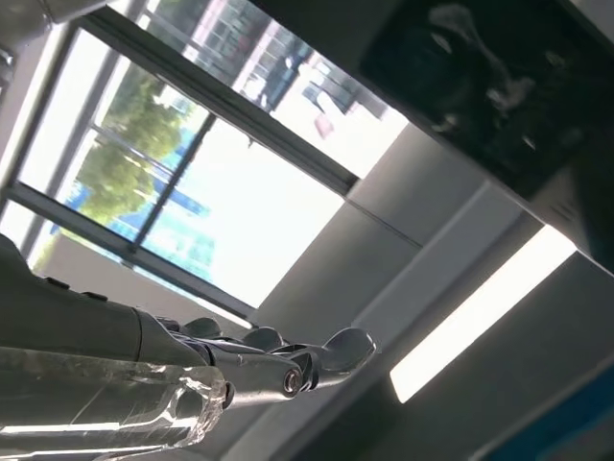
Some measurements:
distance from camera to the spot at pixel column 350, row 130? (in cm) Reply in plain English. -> The distance from the camera to the spot at pixel column 350, row 130 is 286.1 cm.
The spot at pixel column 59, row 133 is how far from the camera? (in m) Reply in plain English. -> The range from the camera to the spot at pixel column 59, row 133 is 2.766 m.
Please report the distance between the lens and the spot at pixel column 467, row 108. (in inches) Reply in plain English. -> The distance from the camera to the spot at pixel column 467, row 108 is 16.6 in.
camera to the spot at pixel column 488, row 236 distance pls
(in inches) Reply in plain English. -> The estimated depth of the spot at pixel column 488, row 236 from the camera is 113.6 in.
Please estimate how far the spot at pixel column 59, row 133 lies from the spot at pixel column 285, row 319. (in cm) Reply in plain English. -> The distance separating the spot at pixel column 59, row 133 and the spot at pixel column 285, row 319 is roughly 210.7 cm.
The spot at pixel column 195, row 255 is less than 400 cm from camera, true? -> Yes
